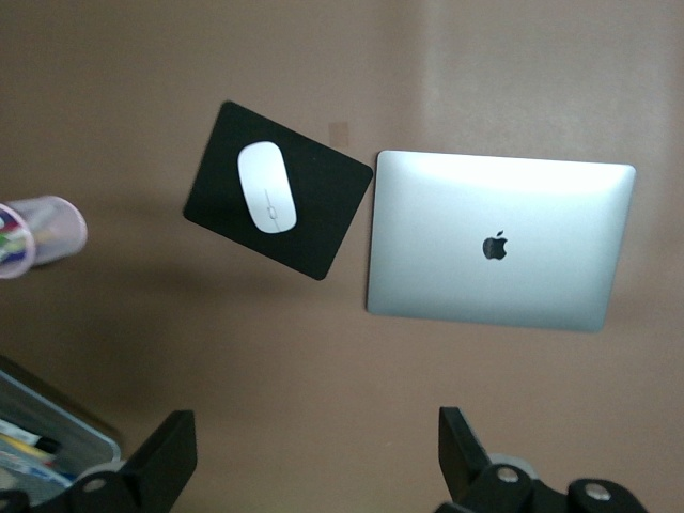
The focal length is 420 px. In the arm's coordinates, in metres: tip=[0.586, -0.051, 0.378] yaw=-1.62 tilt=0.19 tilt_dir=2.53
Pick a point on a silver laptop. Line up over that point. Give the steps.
Silver laptop: at (485, 239)
Going straight down, the gripper lands at: (366, 237)
Offset right in the picture ≈ 0.147 m
Offset up in the picture ≈ -0.003 m
Picture right, in the arm's axes = (cos(yaw), sin(yaw)) = (cos(-1.62), sin(-1.62)) = (-0.049, -0.999)
Picture up, in the arm's axes = (-sin(yaw), cos(yaw)) = (0.999, -0.049)
Move = offset right × picture right + offset up × picture up = 0.147 × (-0.049, -0.999) + (-0.003) × (0.999, -0.049) = (-0.010, -0.147) m
Target = tip + move = (0.586, -0.051) + (-0.010, -0.147) = (0.576, -0.198) m
Length of the move = √((-0.010)² + (-0.147)²) = 0.147 m
Lined up before the move (within 0.02 m)? 0.147 ≥ 0.02, so no
